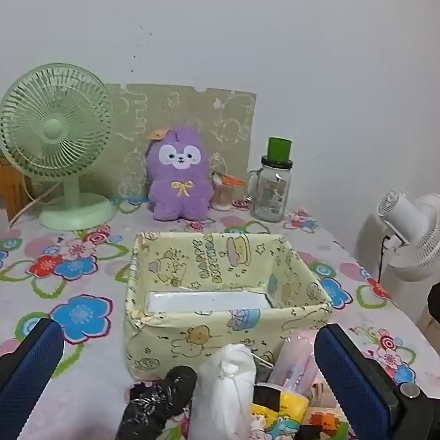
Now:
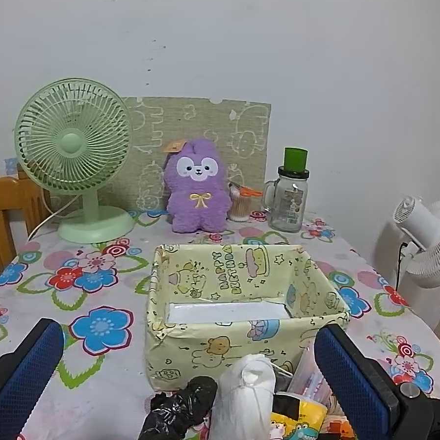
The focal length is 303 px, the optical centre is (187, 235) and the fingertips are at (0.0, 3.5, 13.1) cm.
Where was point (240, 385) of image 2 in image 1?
[220, 375]
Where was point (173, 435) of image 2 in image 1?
[153, 426]
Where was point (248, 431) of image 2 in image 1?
[229, 422]
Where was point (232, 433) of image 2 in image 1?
[212, 424]
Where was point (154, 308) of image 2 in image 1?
[133, 296]
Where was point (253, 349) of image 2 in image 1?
[233, 339]
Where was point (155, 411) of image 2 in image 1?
[134, 402]
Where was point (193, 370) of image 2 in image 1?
[172, 359]
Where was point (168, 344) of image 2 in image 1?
[147, 333]
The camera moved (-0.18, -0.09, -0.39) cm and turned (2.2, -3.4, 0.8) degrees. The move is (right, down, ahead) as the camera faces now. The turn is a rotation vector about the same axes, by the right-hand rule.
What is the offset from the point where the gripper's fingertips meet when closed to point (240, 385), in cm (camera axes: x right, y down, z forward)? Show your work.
In image 1: (220, 375)
Lens distortion: too large to triangulate
Depth by eye ≈ 21.8 cm
Right of the camera ≈ 4.2 cm
Down from the camera ≈ 12.0 cm
Offset = (right, down, depth) − fingertips = (4.2, 12.0, 21.8) − (0.0, 3.5, 13.1) = (4.2, 8.5, 8.7) cm
Between the fingers? no
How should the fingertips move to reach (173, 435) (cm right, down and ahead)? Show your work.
In image 1: (153, 426)
Lens distortion: too large to triangulate
Depth by eye ≈ 21.3 cm
Right of the camera ≈ -1.2 cm
Down from the camera ≈ 16.8 cm
Offset = (right, down, depth) − fingertips = (-1.2, 16.8, 21.3) − (0.0, 3.5, 13.1) = (-1.2, 13.3, 8.2) cm
Between the fingers? no
